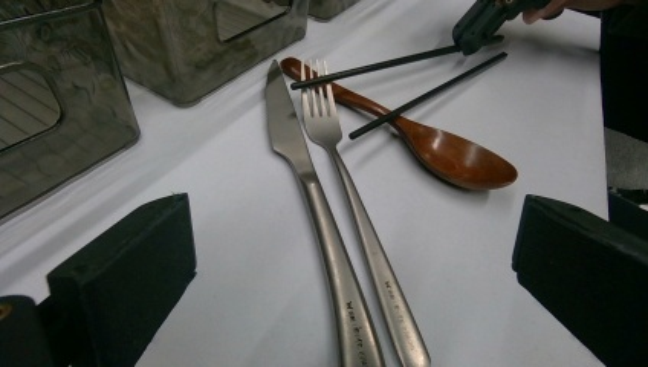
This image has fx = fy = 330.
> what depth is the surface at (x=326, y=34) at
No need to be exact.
31 centimeters
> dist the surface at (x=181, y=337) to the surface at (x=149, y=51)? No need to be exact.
16 centimeters
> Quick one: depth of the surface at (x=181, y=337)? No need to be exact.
13 centimeters
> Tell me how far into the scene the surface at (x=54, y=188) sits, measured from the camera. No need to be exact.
16 centimeters
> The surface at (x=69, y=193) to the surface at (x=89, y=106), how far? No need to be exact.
5 centimeters
